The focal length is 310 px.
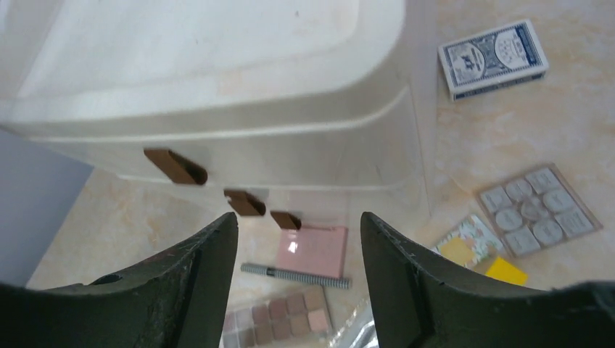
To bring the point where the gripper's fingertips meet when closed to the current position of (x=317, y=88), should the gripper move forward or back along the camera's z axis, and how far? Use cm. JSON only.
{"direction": "back", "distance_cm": 4.3}

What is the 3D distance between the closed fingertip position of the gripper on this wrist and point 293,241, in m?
0.208

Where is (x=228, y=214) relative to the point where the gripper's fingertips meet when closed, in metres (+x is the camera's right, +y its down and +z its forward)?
(-0.030, -0.004, -0.014)

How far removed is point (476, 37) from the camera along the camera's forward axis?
1.126 feet

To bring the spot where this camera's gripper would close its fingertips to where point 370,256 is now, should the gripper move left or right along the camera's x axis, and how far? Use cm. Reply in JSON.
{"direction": "right", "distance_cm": 2.9}

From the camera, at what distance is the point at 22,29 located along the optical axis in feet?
0.697

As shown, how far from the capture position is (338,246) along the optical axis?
1.100 ft

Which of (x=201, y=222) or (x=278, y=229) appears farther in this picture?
(x=201, y=222)

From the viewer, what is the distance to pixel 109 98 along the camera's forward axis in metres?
0.152

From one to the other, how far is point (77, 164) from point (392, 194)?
620mm

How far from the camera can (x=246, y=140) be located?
14.3 centimetres

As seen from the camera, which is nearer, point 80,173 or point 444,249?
point 444,249

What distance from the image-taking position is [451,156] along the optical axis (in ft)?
1.059

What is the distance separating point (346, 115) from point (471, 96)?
0.281 metres

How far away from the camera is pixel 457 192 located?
0.310 metres

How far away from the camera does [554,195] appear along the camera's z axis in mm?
277

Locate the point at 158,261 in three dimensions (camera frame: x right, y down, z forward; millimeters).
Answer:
(-42, 24, 87)

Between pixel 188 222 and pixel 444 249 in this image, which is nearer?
pixel 444 249

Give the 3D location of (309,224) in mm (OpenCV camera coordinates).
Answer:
(2, 53, 344)

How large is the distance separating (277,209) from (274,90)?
18.5cm

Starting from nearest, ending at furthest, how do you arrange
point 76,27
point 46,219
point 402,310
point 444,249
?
point 402,310
point 76,27
point 444,249
point 46,219

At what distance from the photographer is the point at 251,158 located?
0.544ft

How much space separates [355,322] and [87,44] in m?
0.316

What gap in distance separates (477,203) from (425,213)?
5.7cm

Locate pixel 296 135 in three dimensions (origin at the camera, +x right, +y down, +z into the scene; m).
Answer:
(-0.005, -0.017, 0.131)

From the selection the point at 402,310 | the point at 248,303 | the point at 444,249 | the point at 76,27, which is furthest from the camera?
the point at 248,303

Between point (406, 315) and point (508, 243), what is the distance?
24.8cm
